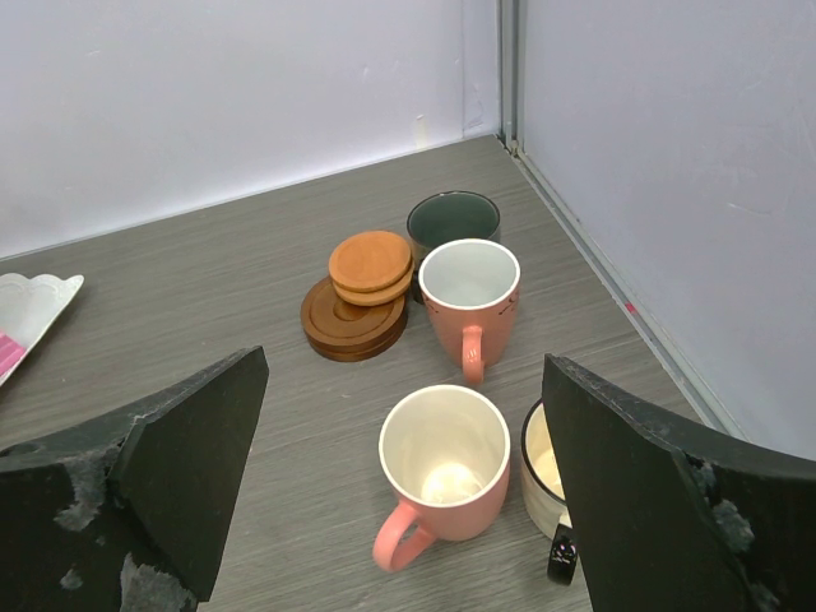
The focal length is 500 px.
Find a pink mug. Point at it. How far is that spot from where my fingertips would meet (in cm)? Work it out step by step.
Where the fingertips would meet: pixel (400, 365), depth ≈ 14.9 cm
Pink mug: pixel (446, 436), depth ≈ 36.1 cm
Ahead = object depth − fingertip depth = 36.1 − 14.9 = 21.2 cm
Right of the fingertips ≈ 3.0 cm
Down from the fingertips ≈ 7.7 cm
Straight-line distance = √(ahead² + right² + down²) = √(21.2² + 3.0² + 7.7²) = 22.8 cm
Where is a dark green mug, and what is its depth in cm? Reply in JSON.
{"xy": [446, 217], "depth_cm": 51.0}
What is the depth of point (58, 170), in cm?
66.3
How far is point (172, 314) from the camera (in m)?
0.575
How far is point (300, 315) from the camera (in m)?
0.546
